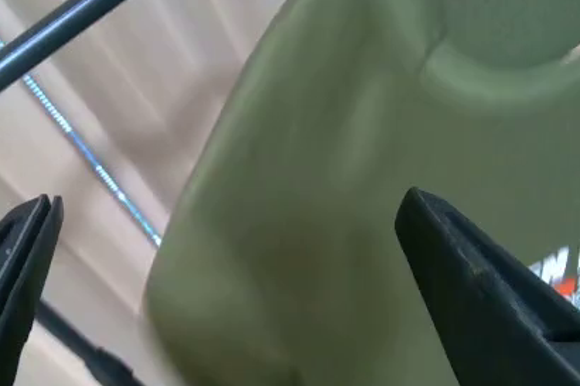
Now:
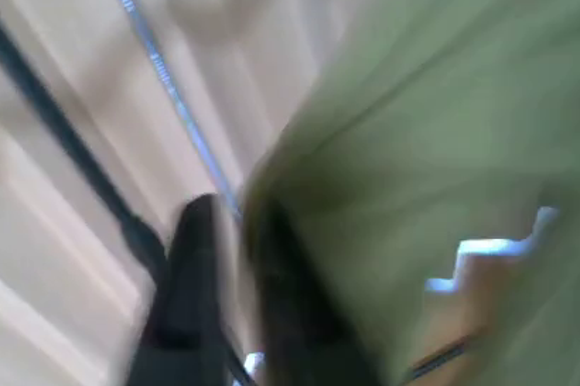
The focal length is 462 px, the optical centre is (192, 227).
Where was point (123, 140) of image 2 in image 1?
[94, 260]
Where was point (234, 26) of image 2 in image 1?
[178, 147]
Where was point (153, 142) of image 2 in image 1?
[122, 256]
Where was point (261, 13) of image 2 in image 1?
[201, 133]
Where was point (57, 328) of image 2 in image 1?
out of view
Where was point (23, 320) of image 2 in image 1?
out of view
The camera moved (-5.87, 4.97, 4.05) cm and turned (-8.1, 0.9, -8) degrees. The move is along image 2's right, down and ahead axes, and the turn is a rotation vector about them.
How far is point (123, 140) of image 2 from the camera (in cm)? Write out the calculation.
Match in image 1: (94, 260)
Lens distortion: small
Corrected for the turn = (94, 260) rotated by (8.1, -0.9, 8) degrees = (87, 180)
Shift in y = 180 - 140 = 40 px
Pixels from centre = 180 - 227 = -47 px
Depth = (focal length * move down - pixels from centre * move ahead) / shift = (462 * 4.97 - (-47) * 4.05) / 40 = (2296.14 - (-190.35)) / 40 = 2486.49 / 40 = 62.2 cm
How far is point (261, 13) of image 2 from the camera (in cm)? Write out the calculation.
Match in image 1: (201, 133)
Lens distortion: small
Corrected for the turn = (201, 133) rotated by (8.1, -0.9, 8) degrees = (212, 65)
Shift in y = 65 - 13 = 52 px
Pixels from centre = 65 - 227 = -162 px
Depth = (focal length * move down - pixels from centre * move ahead) / shift = (462 * 4.97 - (-162) * 4.05) / 52 = (2296.14 - (-656.1)) / 52 = 2952.24 / 52 = 56.8 cm
